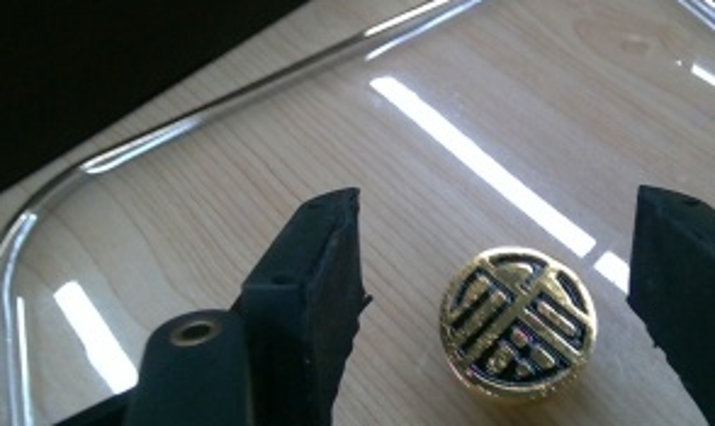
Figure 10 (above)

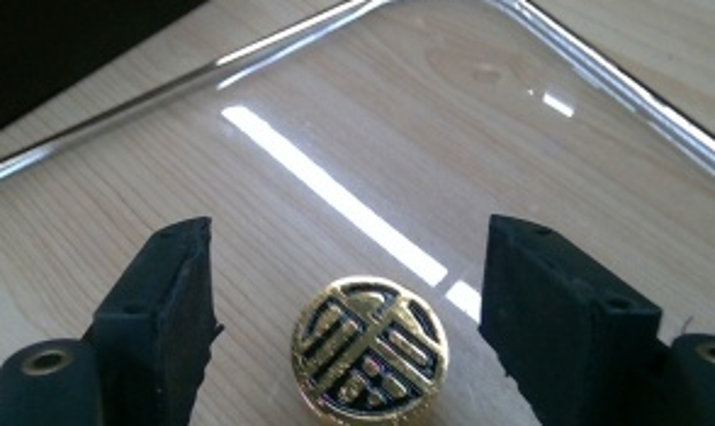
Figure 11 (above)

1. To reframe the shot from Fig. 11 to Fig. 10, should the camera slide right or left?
left
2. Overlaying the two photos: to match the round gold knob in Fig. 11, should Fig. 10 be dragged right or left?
left
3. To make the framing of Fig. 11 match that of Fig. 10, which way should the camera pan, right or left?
left
